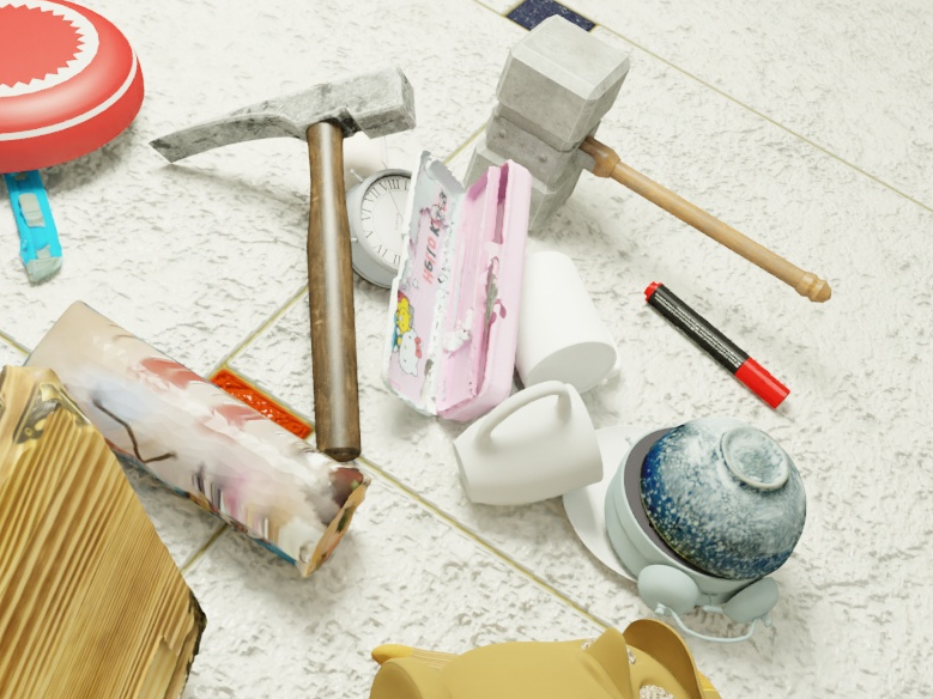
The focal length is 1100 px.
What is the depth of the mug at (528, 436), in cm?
74.6
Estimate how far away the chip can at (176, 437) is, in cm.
70.0
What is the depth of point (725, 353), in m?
0.914
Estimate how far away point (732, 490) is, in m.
0.696
